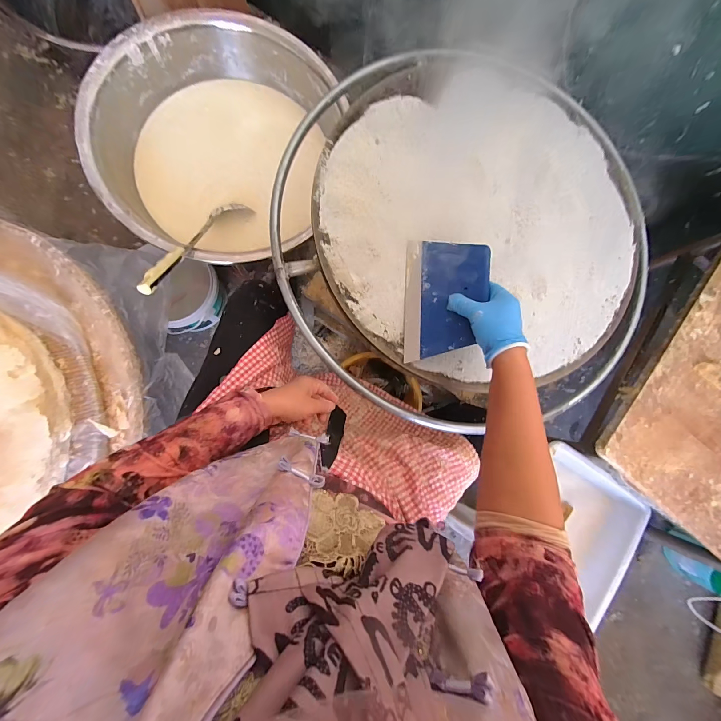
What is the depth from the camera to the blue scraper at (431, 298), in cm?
47.0
